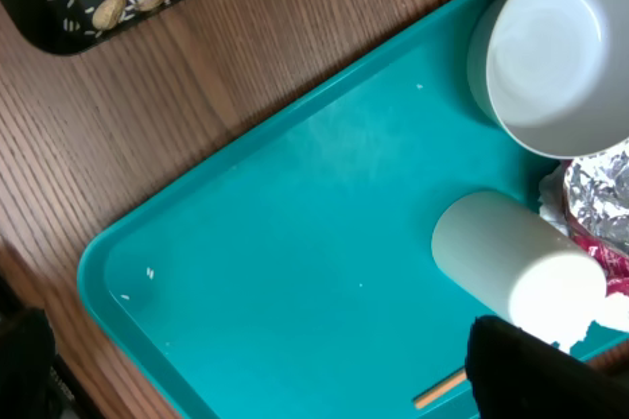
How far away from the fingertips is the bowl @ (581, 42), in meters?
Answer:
Close to 0.311m.
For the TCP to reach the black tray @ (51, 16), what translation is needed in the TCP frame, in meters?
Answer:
Move the gripper 0.127m left, 0.043m up and 0.209m forward.
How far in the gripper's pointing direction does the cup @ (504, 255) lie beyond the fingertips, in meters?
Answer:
0.140m from the fingertips.
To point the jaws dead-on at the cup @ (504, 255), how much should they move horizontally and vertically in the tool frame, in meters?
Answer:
In the gripper's own frame, pointing the fingers straight at the cup @ (504, 255) calls for a shift of 0.143m right and 0.082m down.
